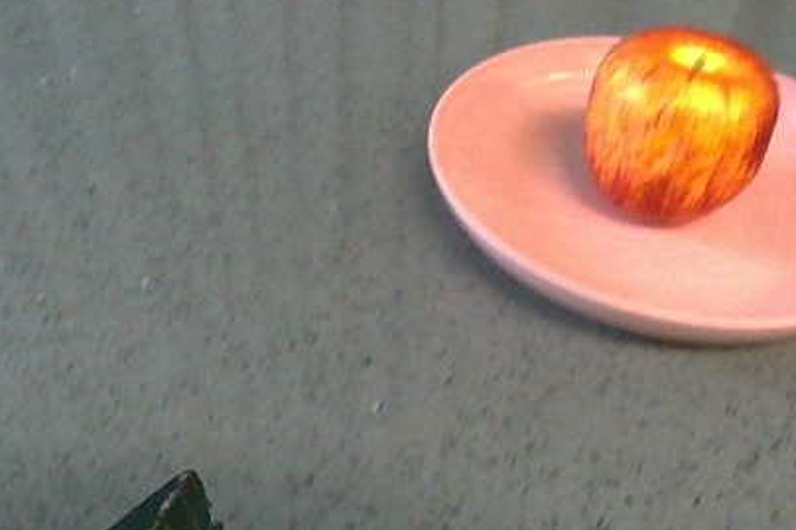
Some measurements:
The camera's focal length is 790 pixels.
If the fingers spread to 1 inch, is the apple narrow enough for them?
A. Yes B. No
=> B
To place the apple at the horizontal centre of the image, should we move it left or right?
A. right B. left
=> B
